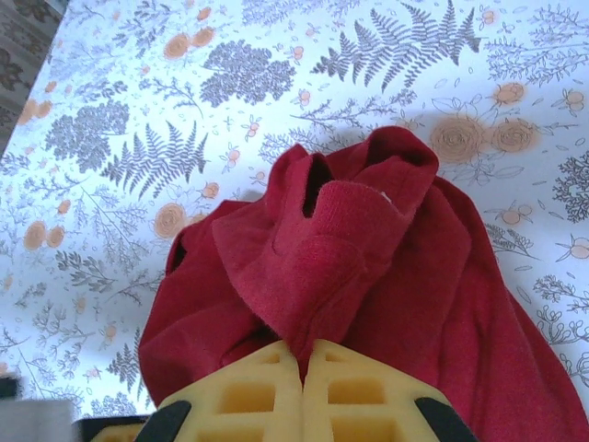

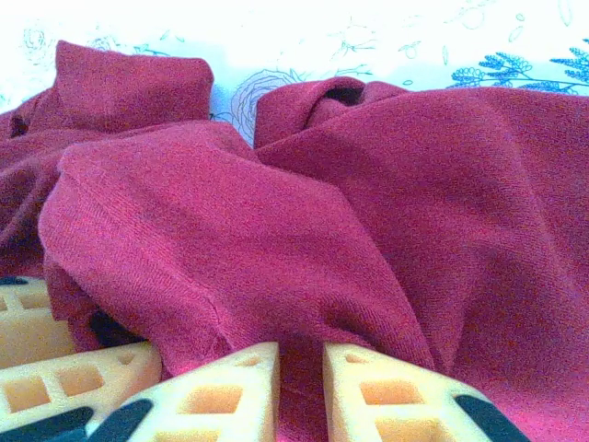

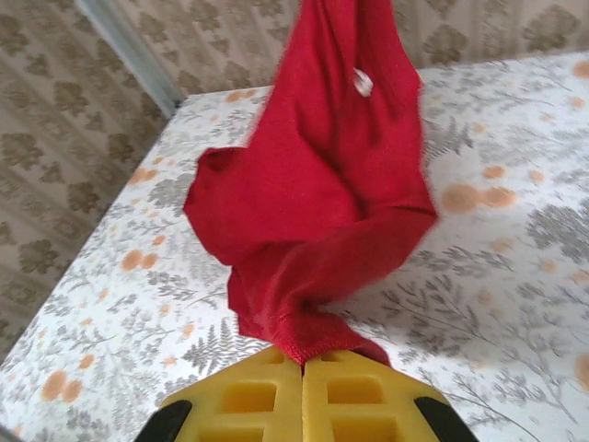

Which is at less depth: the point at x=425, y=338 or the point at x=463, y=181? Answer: the point at x=425, y=338
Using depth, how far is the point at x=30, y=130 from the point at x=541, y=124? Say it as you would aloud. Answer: eighty-two centimetres
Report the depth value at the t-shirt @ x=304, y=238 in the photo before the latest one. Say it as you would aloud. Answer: nine centimetres
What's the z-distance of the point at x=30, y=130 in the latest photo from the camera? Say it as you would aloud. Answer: sixty-four centimetres
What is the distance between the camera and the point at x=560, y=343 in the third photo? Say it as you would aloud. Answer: thirty-two centimetres
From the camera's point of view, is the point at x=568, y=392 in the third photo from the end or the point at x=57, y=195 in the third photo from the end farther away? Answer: the point at x=57, y=195 in the third photo from the end
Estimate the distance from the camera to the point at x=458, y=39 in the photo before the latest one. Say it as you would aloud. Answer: fifteen centimetres
